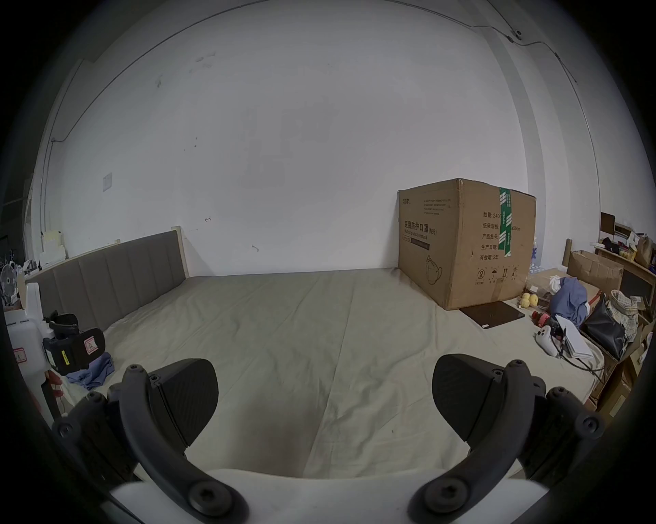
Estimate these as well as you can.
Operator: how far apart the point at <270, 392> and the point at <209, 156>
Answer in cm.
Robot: Approximately 137.6cm.
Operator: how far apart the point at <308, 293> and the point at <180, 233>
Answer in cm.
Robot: Approximately 106.9cm.
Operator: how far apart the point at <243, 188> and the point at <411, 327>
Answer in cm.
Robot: Approximately 117.8cm.
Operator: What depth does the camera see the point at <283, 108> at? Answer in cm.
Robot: Approximately 95.8cm.
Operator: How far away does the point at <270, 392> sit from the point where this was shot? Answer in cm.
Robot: Approximately 35.9cm.
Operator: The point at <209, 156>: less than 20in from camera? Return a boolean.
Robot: False
